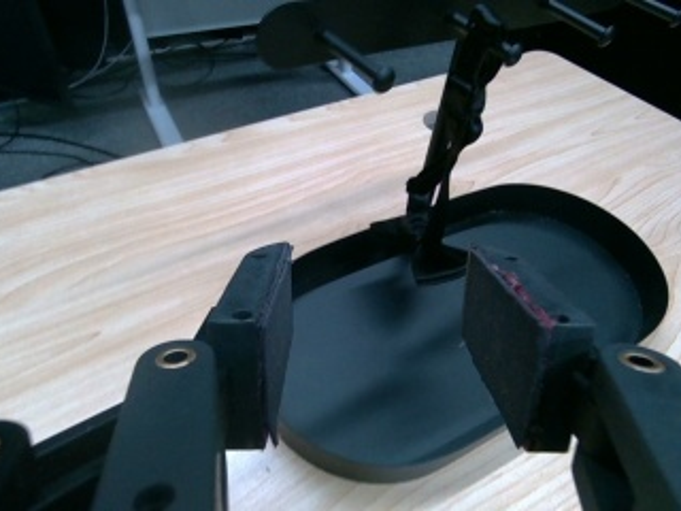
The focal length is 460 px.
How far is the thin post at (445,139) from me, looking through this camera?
About 23.4 cm.
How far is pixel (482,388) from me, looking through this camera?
About 28.5 cm.
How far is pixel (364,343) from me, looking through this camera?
About 29.9 cm.
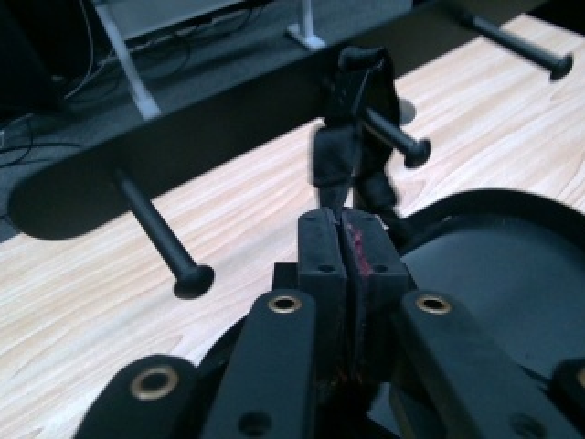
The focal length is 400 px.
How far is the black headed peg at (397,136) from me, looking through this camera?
About 10.6 cm.
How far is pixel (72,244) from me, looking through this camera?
About 33.6 cm.
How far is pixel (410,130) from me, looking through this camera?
About 37.7 cm.
